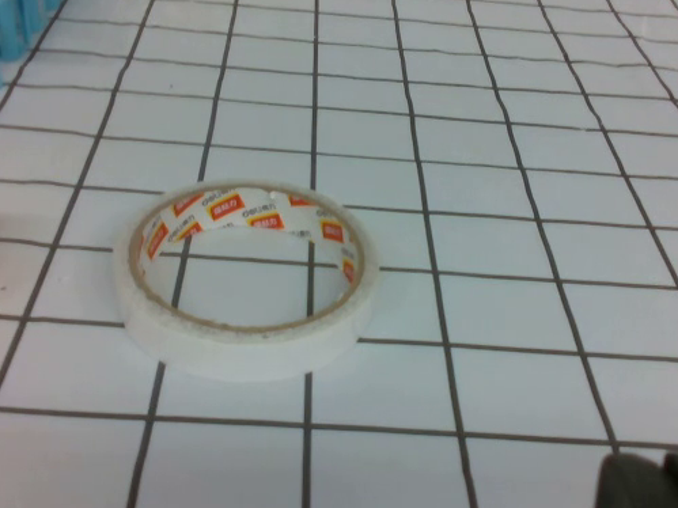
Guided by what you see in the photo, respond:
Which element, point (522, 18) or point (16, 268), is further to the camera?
point (522, 18)

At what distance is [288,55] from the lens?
467 mm

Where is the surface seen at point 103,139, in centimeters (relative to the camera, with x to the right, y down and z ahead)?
(-10.8, -5.3, 37.9)

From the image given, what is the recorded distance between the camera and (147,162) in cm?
36.8

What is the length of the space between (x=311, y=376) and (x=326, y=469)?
38 mm

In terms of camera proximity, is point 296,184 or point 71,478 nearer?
point 71,478

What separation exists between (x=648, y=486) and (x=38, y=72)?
390 millimetres

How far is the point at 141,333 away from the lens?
27.5 cm

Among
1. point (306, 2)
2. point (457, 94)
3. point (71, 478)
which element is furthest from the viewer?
point (306, 2)

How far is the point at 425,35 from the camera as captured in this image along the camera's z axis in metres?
0.508

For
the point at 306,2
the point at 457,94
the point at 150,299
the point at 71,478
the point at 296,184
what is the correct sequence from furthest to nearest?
1. the point at 306,2
2. the point at 457,94
3. the point at 296,184
4. the point at 150,299
5. the point at 71,478

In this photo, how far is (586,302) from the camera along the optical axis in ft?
1.077

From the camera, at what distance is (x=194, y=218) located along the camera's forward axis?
33.0cm

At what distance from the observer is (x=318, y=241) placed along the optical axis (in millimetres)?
334

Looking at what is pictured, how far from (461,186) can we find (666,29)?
26.5 centimetres

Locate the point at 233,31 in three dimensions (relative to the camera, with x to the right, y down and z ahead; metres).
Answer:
(-0.062, -0.129, 0.482)

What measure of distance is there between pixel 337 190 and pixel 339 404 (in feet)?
0.409

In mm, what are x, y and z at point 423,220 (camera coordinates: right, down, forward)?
(37, -14, 358)

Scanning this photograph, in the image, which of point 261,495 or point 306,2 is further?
point 306,2

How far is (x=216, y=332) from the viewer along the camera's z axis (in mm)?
265

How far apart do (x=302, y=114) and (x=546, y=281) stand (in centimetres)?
15.5

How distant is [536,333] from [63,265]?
180 mm

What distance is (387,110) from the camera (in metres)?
0.431
